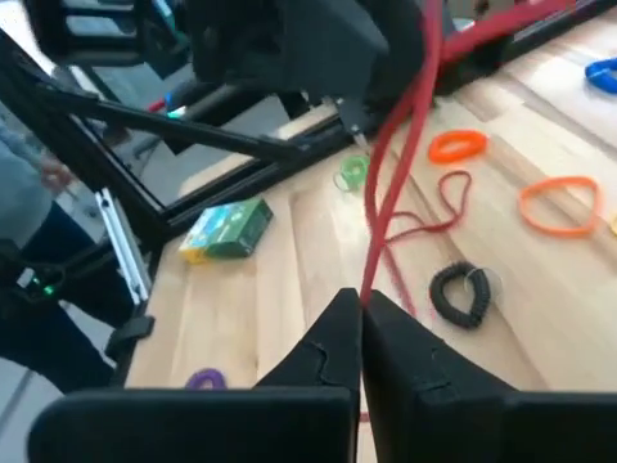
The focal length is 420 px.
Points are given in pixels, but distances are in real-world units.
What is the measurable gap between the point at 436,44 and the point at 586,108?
35.6 cm

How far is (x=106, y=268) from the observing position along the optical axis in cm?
61.3

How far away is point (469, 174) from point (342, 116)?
21.1 cm

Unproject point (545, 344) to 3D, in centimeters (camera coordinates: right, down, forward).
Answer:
(13.9, 6.6, 23.6)

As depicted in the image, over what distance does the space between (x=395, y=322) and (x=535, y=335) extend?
0.204m

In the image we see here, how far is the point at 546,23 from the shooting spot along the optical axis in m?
0.487

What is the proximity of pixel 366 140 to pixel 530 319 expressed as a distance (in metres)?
0.316

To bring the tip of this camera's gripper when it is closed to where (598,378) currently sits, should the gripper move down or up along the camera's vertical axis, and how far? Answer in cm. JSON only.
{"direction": "down", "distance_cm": 5.8}

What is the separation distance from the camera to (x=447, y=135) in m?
0.434

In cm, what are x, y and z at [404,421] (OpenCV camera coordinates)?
(1.6, 3.1, 6.6)

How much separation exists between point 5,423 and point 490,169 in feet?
8.818

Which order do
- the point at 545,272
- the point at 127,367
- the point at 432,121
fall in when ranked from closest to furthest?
the point at 545,272
the point at 127,367
the point at 432,121

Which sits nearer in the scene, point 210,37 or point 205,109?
point 210,37

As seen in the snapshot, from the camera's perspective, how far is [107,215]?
0.534 meters

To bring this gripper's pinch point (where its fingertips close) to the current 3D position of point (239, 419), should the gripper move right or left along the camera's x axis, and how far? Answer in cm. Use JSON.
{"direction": "left", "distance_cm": 2.1}

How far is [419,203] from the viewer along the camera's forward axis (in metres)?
0.385

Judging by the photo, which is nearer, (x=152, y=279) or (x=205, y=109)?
(x=152, y=279)

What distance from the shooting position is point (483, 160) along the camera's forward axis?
385mm

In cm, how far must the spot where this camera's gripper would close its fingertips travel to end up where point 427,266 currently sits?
23.0

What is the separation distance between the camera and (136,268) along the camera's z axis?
0.521 m

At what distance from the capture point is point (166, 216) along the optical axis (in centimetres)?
60.9

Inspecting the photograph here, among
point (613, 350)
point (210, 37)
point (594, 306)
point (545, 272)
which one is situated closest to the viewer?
point (210, 37)

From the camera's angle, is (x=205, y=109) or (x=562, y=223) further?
(x=205, y=109)

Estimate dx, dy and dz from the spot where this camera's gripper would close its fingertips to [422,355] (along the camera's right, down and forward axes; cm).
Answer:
(0.4, 0.1, -4.0)

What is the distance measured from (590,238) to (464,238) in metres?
0.086

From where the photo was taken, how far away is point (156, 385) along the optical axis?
38.2 centimetres

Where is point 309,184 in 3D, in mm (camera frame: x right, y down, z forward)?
(2, -58, 513)
